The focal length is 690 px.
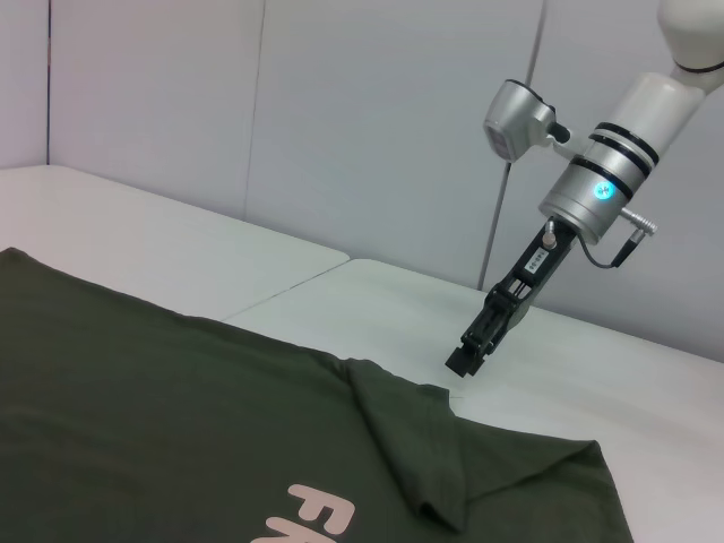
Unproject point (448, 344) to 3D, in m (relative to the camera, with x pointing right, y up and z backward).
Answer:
(0.101, -0.073, -0.737)

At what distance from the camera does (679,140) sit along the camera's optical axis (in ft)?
2.56

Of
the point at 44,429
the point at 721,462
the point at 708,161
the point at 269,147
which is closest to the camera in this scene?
the point at 44,429

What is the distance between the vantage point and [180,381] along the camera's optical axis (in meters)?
0.57

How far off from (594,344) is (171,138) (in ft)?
2.25

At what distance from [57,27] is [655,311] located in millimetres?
972

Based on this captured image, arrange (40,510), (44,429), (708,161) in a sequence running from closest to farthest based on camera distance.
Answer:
(40,510)
(44,429)
(708,161)

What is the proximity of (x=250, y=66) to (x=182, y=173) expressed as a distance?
8.13 inches

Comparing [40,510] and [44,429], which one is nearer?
[40,510]

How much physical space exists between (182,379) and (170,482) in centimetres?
13.4

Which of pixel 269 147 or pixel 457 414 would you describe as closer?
pixel 457 414

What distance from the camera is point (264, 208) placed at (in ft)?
3.40

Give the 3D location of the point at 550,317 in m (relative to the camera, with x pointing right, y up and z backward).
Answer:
(0.246, -0.052, -0.868)

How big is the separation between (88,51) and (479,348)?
83.3 centimetres

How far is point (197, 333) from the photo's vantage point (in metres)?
0.65

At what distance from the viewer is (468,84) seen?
86.5 centimetres

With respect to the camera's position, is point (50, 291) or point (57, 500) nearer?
point (57, 500)

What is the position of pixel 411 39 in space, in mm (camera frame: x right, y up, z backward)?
(73, 302, -881)

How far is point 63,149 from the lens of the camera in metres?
1.15

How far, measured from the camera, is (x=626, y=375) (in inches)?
28.93

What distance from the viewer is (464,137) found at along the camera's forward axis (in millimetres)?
883

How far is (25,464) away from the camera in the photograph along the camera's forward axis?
44.2 centimetres

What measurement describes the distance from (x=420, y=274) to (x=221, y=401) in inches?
17.99
